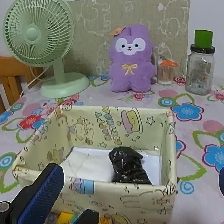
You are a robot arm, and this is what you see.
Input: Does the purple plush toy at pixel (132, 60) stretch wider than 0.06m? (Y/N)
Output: Y.
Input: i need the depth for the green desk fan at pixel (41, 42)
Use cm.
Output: Roughly 43.5cm.
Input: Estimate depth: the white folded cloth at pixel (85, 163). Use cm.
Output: Roughly 29.2cm.
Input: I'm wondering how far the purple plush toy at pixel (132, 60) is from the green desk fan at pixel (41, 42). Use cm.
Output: Roughly 26.0cm.
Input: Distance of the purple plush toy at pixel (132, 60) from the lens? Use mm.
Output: Roughly 553mm.
